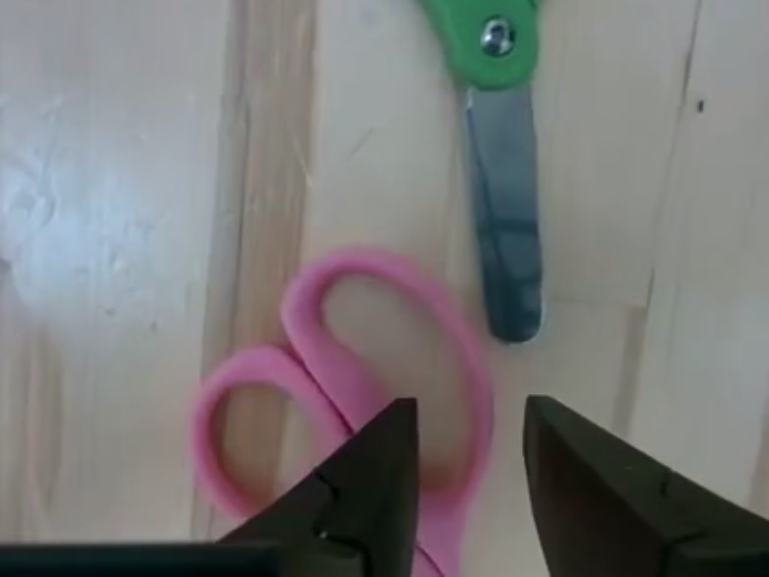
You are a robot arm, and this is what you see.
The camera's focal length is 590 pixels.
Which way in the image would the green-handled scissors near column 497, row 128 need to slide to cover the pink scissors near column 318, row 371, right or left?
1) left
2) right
1) left

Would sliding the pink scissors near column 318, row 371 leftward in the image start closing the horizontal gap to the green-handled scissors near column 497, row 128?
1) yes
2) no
2) no

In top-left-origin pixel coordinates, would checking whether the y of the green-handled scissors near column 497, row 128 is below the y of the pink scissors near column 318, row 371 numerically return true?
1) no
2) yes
2) yes

